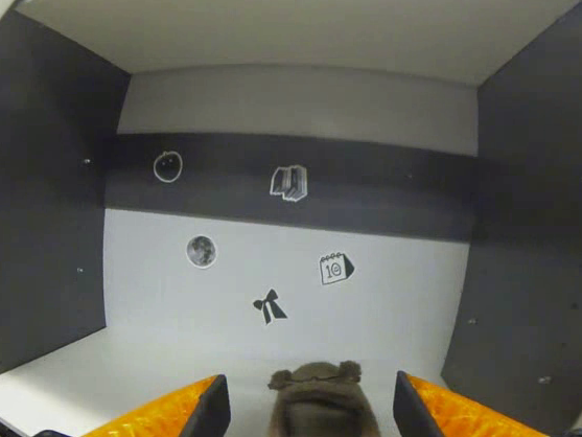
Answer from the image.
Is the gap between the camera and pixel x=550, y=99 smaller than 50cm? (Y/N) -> Y
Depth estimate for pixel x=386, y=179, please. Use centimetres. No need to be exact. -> Roughly 38cm.
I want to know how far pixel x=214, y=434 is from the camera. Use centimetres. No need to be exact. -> Pixel x=214, y=434 sits about 11cm away.
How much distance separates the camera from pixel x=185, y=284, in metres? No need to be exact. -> Looks like 0.41m.
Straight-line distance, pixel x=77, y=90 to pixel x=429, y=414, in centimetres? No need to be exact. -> About 47cm.
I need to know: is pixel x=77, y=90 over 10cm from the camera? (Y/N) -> Y
